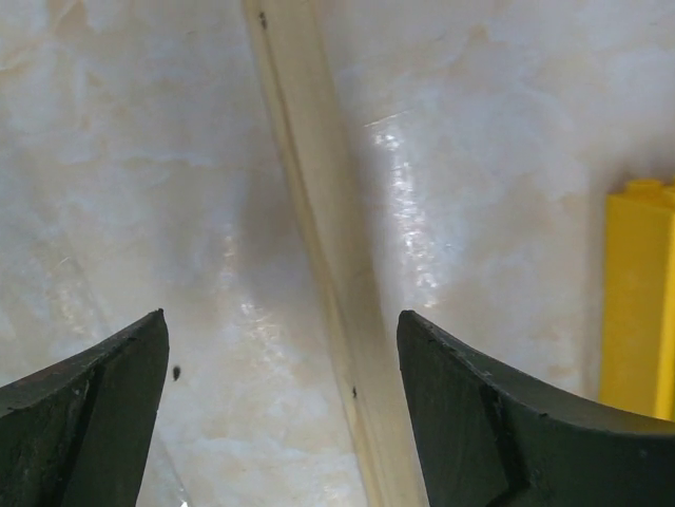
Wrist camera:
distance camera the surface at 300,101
Around 6.1 in

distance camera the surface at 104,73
Around 5.7 in

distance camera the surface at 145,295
Around 6.7 in

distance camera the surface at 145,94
Around 5.8 in

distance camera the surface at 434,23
Around 5.9 in

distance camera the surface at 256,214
Around 6.5 in

